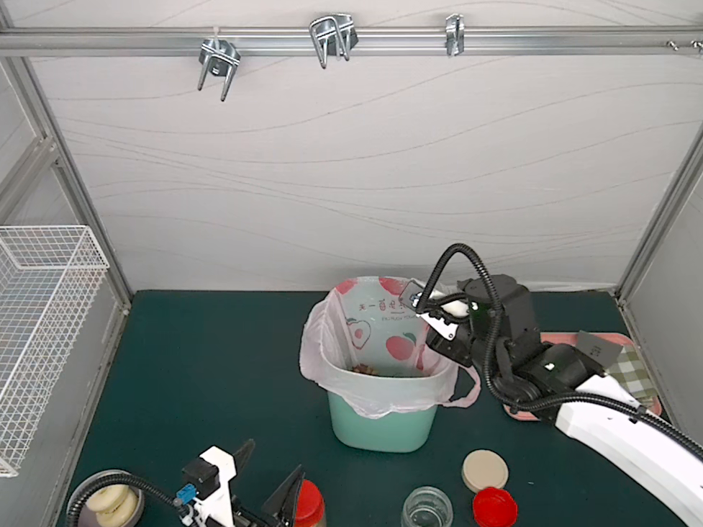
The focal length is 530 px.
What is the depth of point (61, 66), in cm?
87.2
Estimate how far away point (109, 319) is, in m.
1.22
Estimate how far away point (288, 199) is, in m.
1.09
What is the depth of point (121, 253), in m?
1.18
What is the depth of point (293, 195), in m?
1.09
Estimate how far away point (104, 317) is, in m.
1.22
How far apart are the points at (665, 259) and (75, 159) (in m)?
1.22
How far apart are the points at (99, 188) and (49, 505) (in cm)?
61.3
